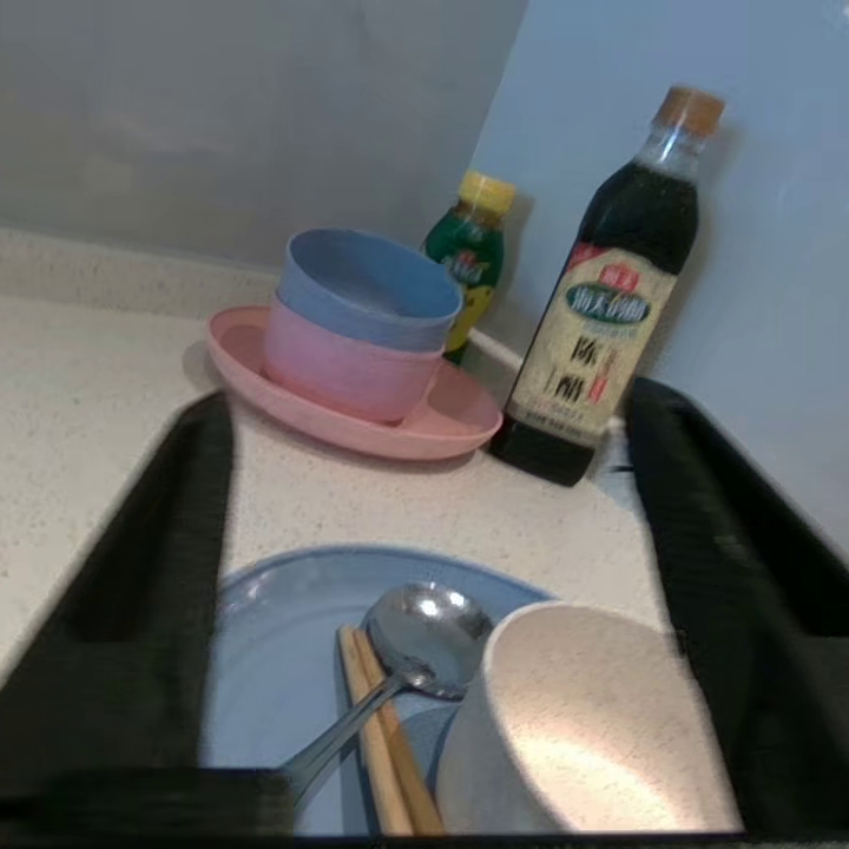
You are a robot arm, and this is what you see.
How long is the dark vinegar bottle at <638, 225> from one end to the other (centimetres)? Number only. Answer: 25.0
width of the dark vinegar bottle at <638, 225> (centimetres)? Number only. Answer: 6.5
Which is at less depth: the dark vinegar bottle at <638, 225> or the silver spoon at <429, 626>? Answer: silver spoon
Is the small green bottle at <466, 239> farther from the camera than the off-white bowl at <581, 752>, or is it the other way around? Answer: small green bottle
